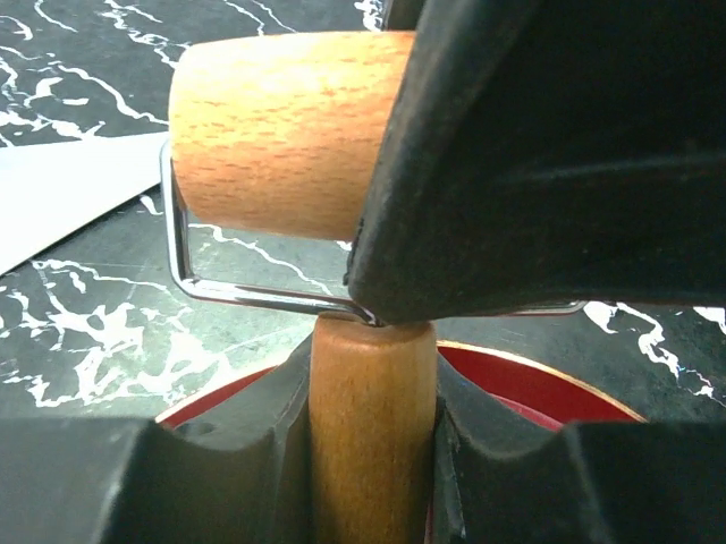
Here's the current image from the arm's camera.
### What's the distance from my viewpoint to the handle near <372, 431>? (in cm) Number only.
8.0

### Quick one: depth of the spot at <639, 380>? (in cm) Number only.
22.5

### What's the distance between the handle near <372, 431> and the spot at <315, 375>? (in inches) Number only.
0.5

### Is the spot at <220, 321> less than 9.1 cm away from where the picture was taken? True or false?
False.

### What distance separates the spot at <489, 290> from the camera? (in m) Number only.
0.064

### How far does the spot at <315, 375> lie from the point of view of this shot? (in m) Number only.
0.084

